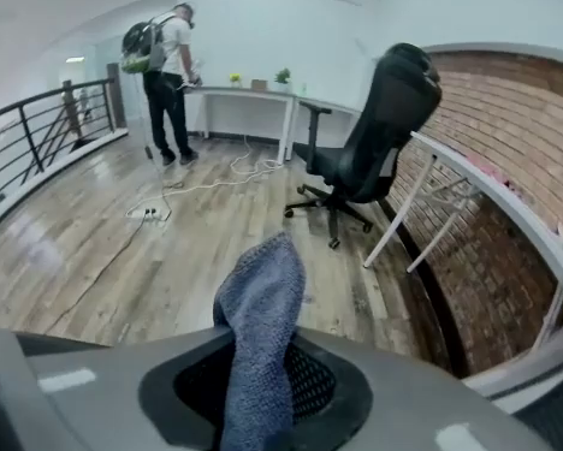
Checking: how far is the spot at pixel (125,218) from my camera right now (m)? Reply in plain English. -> 0.96 m from the camera.
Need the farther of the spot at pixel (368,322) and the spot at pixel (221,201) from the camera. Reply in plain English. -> The spot at pixel (221,201) is deeper.
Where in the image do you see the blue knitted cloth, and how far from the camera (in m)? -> (261,314), 0.09 m
